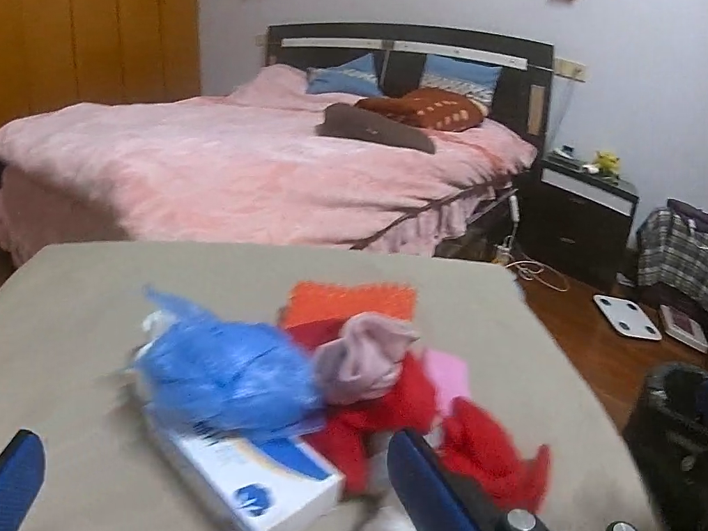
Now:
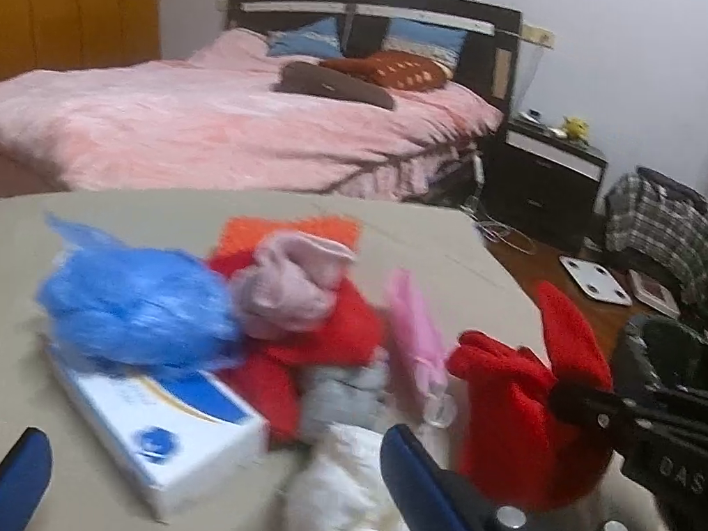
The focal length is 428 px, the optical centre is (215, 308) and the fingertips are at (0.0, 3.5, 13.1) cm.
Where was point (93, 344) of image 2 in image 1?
[196, 412]
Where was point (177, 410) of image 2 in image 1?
[266, 468]
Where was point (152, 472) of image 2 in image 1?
[253, 524]
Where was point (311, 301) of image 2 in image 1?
[384, 374]
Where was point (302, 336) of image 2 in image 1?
[372, 402]
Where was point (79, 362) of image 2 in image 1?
[179, 425]
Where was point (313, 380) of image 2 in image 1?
[382, 443]
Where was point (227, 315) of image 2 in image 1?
[311, 385]
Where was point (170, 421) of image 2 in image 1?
[262, 478]
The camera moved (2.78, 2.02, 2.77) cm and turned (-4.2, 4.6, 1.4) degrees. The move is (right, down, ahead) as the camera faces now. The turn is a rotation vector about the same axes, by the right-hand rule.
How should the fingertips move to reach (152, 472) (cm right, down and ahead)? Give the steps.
Same point in image 1: (253, 524)
Lens distortion: too large to triangulate
Estimated depth ≈ 15.3 cm
Right of the camera ≈ -2.4 cm
Down from the camera ≈ 6.2 cm
From the fingertips = (right, down, depth) − fingertips = (-2.4, 6.2, 15.3) − (0.0, 3.5, 13.1) = (-2.4, 2.7, 2.2) cm
Between the fingers? no
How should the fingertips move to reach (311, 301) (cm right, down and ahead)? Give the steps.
Same point in image 1: (384, 374)
Lens distortion: too large to triangulate
Estimated depth ≈ 19.3 cm
Right of the camera = (x − centre x) × depth ÷ focal length = (311 − 215) × 19.3 ÷ 428 = 4.3 cm
Down from the camera = (y − centre y) × depth ÷ focal length = (301 − 308) × 19.3 ÷ 428 = -0.3 cm
From the fingertips = (right, down, depth) − fingertips = (4.3, -0.3, 19.3) − (0.0, 3.5, 13.1) = (4.3, -3.8, 6.2) cm
Between the fingers? no
